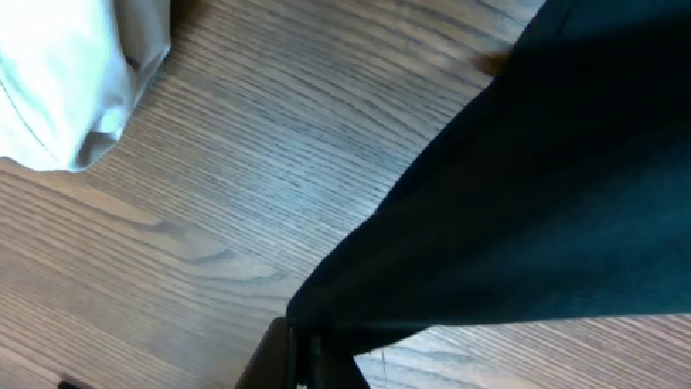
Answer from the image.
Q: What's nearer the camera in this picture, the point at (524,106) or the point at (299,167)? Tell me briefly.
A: The point at (524,106) is closer.
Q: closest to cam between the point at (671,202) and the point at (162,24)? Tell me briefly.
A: I'd say the point at (162,24).
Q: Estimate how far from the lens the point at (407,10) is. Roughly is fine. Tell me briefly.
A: The camera is 172 millimeters from the point at (407,10).
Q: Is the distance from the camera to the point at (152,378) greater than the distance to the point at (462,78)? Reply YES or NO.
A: YES
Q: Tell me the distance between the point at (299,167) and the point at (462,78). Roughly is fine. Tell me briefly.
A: roughly 81 millimeters
